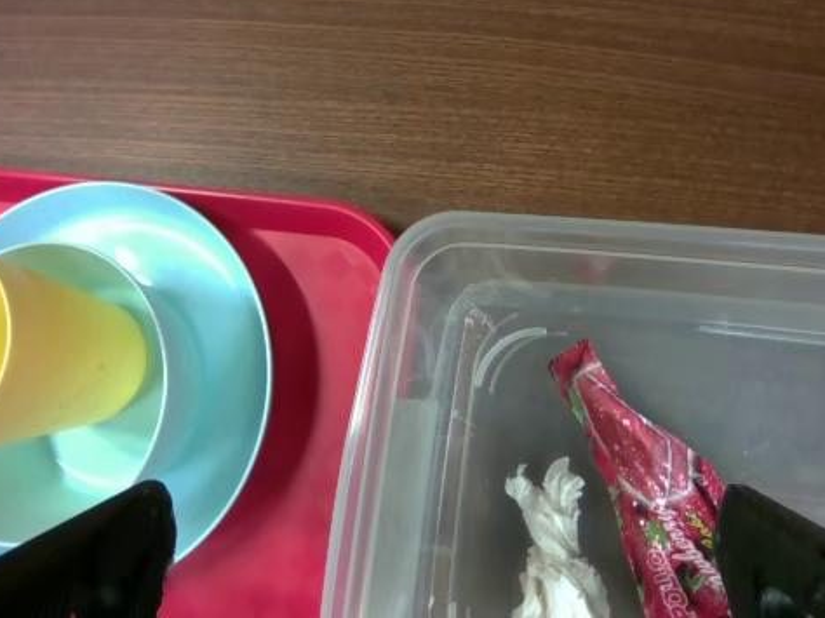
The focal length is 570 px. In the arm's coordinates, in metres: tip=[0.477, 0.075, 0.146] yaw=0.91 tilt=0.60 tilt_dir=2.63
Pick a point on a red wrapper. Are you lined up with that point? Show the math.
Red wrapper: pixel (660, 477)
Going straight down, the gripper lands at: (481, 440)
Error right in the image ≈ 0.068 m
Error up in the image ≈ -0.011 m
Image right, in the arm's axes = (cos(yaw), sin(yaw)) = (cos(0.91), sin(0.91)) = (0.614, 0.790)
Image up, in the arm's axes = (-sin(yaw), cos(yaw)) = (-0.790, 0.614)
Move = error right × image right + error up × image up = 0.068 × (0.614, 0.790) + (-0.011) × (-0.790, 0.614) = (0.050, 0.047) m
Goal = tip + move = (0.477, 0.075) + (0.050, 0.047) = (0.527, 0.122) m
Length of the move = √(0.050² + 0.047²) = 0.069 m
Lined up (within 0.02 m)? 0.069 ≥ 0.02, so no
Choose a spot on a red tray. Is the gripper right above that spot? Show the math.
Red tray: pixel (312, 244)
Going straight down, the gripper lands at: (481, 440)
Error right in the image ≈ -0.079 m
Error up in the image ≈ 0.088 m
Image right, in the arm's axes = (cos(yaw), sin(yaw)) = (cos(0.91), sin(0.91)) = (0.614, 0.790)
Image up, in the arm's axes = (-sin(yaw), cos(yaw)) = (-0.790, 0.614)
Move = error right × image right + error up × image up = -0.079 × (0.614, 0.790) + 0.088 × (-0.790, 0.614) = (-0.118, -0.008) m
Goal = tip + move = (0.477, 0.075) + (-0.118, -0.008) = (0.359, 0.067) m
Length of the move = √((-0.118)² + (-0.008)²) = 0.118 m
Lined up (within 0.02 m)? 0.118 ≥ 0.02, so no
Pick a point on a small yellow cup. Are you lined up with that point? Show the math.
Small yellow cup: pixel (18, 354)
Going straight down, the gripper lands at: (481, 440)
Error right in the image ≈ -0.144 m
Error up in the image ≈ 0.031 m
Image right, in the arm's axes = (cos(yaw), sin(yaw)) = (cos(0.91), sin(0.91)) = (0.614, 0.790)
Image up, in the arm's axes = (-sin(yaw), cos(yaw)) = (-0.790, 0.614)
Move = error right × image right + error up × image up = -0.144 × (0.614, 0.790) + 0.031 × (-0.790, 0.614) = (-0.113, -0.095) m
Goal = tip + move = (0.477, 0.075) + (-0.113, -0.095) = (0.364, -0.020) m
Length of the move = √((-0.113)² + (-0.095)²) = 0.148 m
Lined up (within 0.02 m)? 0.148 ≥ 0.02, so no
